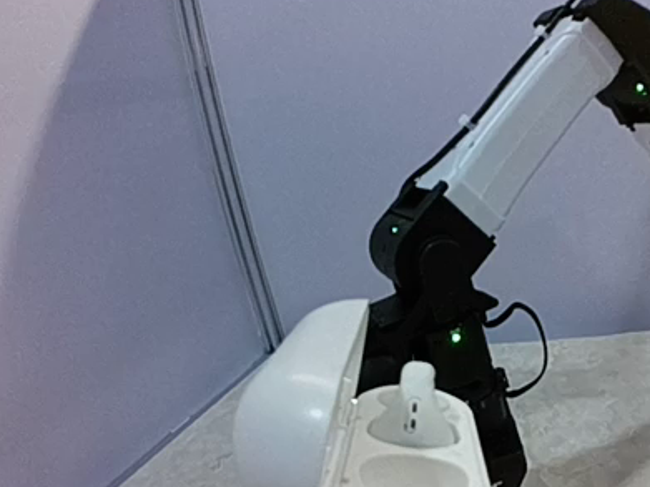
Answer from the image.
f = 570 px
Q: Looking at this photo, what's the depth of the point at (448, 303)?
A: That's 0.363 m.
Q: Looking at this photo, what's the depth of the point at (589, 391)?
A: That's 0.594 m.
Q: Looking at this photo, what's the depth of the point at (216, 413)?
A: That's 0.812 m.
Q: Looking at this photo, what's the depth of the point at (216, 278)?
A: That's 0.965 m.
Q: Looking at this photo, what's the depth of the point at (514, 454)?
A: That's 0.380 m.
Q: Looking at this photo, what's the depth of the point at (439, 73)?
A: That's 0.788 m.
